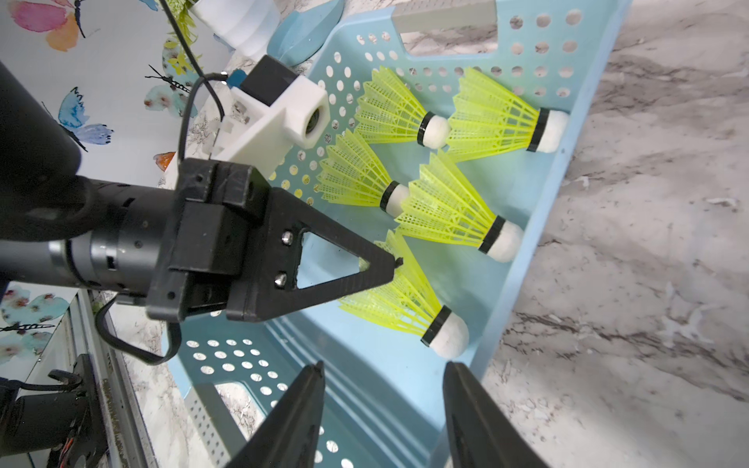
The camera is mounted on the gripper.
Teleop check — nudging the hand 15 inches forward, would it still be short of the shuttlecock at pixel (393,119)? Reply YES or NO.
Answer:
NO
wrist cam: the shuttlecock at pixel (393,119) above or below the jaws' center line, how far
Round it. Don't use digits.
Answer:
three inches up
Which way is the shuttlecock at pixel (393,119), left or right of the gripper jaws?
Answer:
right
